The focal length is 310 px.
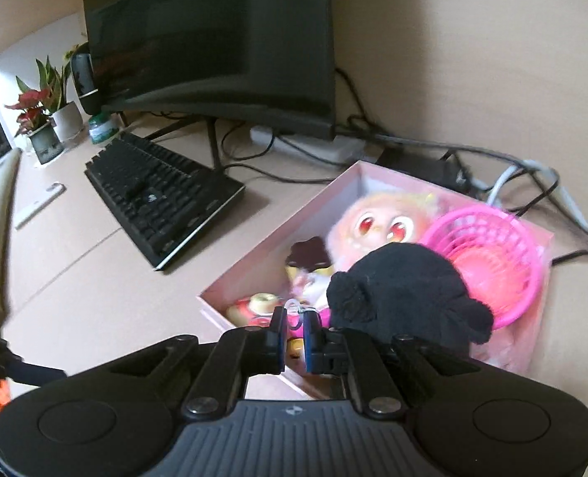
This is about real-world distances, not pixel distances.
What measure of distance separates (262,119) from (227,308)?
0.220m

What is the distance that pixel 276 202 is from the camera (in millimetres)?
369

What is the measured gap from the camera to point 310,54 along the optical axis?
242 mm

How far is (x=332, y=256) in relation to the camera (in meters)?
0.220

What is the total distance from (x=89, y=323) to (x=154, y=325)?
0.293ft

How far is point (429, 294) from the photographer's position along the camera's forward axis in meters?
0.114

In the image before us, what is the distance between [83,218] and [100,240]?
0.332ft

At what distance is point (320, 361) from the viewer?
93mm

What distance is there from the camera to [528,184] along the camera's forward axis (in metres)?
0.273

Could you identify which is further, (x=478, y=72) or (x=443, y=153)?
(x=443, y=153)

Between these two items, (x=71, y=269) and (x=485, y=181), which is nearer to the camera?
(x=485, y=181)

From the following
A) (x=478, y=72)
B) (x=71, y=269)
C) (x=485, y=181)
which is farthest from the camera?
(x=71, y=269)

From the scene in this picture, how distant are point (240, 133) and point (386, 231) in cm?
40.3

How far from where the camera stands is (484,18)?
0.202 m

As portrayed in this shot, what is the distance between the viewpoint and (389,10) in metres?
0.268

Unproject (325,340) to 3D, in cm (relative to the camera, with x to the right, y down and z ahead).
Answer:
(1.0, 3.4, 9.9)

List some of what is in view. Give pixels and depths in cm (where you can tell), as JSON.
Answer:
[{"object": "dark monitor", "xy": [215, 36], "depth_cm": 30.0}, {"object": "basket", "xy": [497, 251], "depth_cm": 16.4}, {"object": "small ring", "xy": [295, 307]}, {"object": "doll", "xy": [377, 222], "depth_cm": 19.3}, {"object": "black plush", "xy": [406, 289], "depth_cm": 11.6}, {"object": "phone", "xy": [41, 206], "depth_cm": 49.1}]

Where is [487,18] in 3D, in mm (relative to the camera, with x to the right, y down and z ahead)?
(191, -218, 200)
